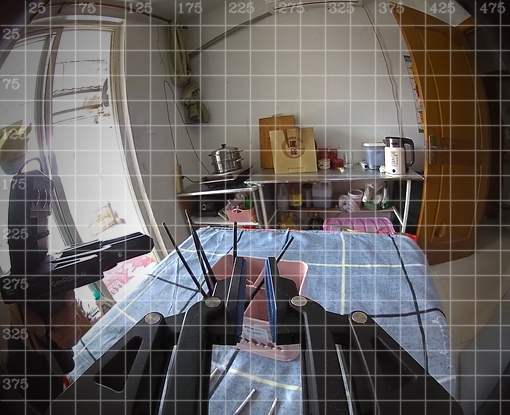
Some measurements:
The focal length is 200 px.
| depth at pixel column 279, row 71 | 51.4 inches |
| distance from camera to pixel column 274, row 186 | 62.7 inches |
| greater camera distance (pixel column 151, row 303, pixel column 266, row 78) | Pixel column 266, row 78 |
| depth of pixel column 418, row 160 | 44.8 inches |
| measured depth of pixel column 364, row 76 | 41.8 inches |
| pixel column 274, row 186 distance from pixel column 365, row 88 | 44.6 inches |
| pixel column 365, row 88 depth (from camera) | 43.6 inches |
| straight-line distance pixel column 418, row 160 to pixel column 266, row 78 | 56.6 inches |
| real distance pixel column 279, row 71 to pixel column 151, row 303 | 68.0 inches |
